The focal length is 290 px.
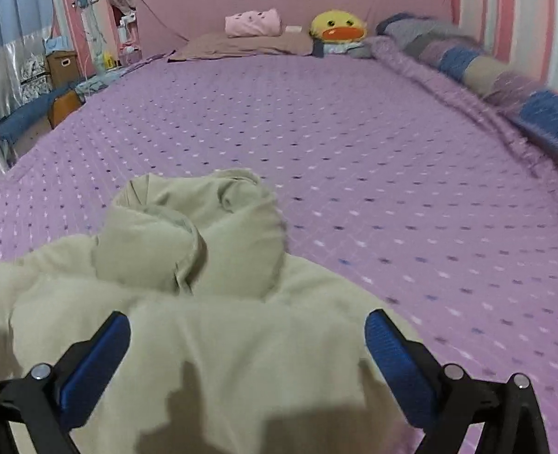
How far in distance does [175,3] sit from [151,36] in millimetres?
267

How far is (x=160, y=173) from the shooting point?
44.9cm

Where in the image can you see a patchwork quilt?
(523, 82)

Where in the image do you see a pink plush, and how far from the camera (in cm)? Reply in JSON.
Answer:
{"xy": [252, 22], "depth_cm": 118.9}

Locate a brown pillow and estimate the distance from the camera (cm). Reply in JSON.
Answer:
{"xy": [241, 44], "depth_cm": 118.5}

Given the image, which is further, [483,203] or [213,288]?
[483,203]

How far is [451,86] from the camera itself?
72.3 centimetres

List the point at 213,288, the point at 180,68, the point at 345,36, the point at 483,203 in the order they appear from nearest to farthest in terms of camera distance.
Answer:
the point at 213,288, the point at 483,203, the point at 180,68, the point at 345,36

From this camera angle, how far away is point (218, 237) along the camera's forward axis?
0.253 meters

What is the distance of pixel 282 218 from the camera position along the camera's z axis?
1.188 feet

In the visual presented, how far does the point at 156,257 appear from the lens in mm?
244

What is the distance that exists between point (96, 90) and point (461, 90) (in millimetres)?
1892

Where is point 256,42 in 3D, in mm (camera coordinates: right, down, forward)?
(-84, -909, 1194)

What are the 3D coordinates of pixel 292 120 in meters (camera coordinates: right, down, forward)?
(0.032, -0.228, 0.582)

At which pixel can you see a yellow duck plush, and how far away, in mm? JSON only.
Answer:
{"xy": [338, 27], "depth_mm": 1163}

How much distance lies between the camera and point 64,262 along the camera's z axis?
0.849 feet

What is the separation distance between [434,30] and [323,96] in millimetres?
899

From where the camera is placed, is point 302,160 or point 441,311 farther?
point 302,160

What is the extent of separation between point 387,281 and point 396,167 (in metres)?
0.240

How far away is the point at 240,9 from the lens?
4.039ft

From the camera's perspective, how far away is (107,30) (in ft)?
4.423

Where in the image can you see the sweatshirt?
(223, 363)
